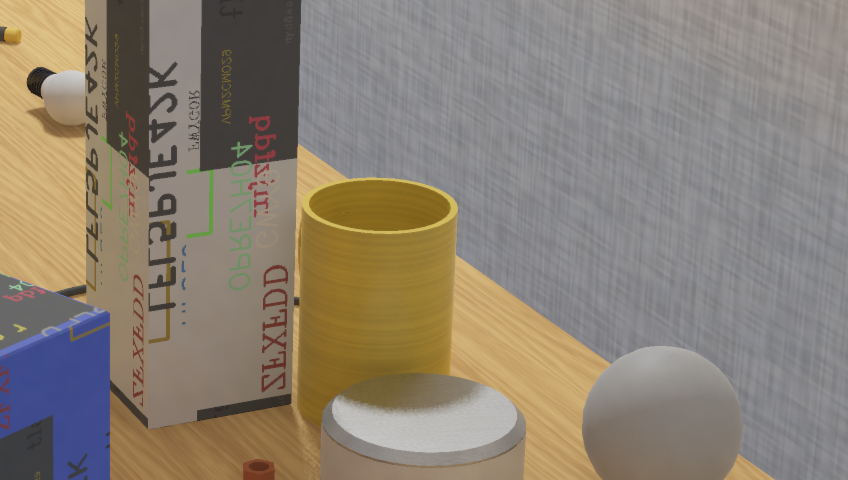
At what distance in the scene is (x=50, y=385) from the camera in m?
0.92

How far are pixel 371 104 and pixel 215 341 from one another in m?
0.77

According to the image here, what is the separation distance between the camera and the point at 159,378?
121.0 centimetres

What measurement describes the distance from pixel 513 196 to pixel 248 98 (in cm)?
64.3

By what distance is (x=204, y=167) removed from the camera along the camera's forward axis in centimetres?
118.4

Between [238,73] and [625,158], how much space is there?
21.51 inches

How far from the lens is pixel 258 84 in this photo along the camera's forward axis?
1.18m

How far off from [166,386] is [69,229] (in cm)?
24.0

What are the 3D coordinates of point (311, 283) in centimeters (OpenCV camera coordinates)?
(-4.8, 1.9, 120.9)

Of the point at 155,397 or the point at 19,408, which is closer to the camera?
the point at 19,408

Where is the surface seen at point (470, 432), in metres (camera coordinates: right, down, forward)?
(0.019, 0.079, 1.147)

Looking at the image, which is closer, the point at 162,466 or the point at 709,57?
the point at 162,466

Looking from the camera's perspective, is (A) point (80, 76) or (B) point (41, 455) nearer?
(B) point (41, 455)

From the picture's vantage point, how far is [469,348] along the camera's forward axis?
131.2 centimetres

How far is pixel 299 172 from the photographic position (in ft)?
4.99

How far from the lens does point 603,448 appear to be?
3.751 ft

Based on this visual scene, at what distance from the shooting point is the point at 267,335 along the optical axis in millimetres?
1228

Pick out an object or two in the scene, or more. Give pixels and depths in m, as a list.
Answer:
- can (422, 431): 1.146 m
- mug (373, 285): 1.193 m
